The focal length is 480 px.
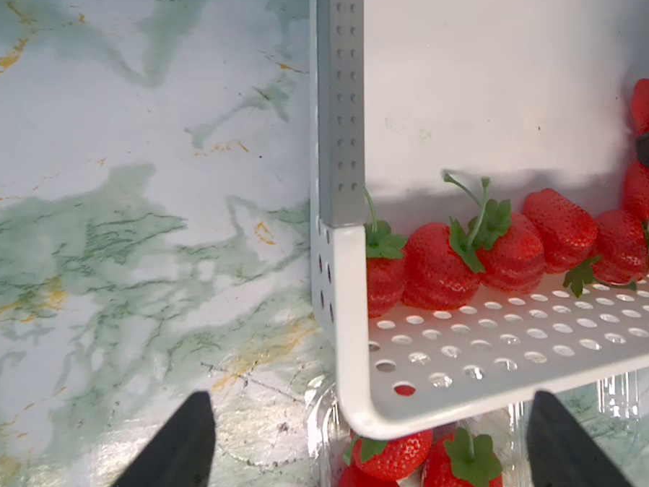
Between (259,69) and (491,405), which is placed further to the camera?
(259,69)

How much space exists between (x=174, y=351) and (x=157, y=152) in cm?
8.1

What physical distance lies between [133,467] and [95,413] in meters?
0.155

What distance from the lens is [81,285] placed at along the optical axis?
8.23 inches

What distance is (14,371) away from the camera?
0.208 m

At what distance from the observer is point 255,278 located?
23.2 cm

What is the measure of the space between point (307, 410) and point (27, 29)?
0.197 m

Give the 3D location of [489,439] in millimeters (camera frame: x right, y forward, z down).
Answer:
(86, 263, 90)

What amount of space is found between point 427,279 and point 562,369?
2.49 inches

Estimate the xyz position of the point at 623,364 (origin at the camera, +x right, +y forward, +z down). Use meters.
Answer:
(0.123, 0.203, 0.045)

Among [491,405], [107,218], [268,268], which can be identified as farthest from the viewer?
[268,268]

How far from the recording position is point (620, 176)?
0.293m

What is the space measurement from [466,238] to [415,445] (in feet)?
0.297

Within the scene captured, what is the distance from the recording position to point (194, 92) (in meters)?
0.206

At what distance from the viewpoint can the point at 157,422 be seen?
0.230 metres

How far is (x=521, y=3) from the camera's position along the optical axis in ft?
0.815

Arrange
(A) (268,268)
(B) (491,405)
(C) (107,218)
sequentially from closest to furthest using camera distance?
(B) (491,405), (C) (107,218), (A) (268,268)

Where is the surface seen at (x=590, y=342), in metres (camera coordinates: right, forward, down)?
(0.117, 0.215, 0.039)

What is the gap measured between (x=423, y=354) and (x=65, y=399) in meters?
0.144

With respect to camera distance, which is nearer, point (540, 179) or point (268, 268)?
point (268, 268)

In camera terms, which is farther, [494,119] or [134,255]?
[494,119]

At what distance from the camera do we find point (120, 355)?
8.65 inches

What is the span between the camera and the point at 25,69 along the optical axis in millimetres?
185
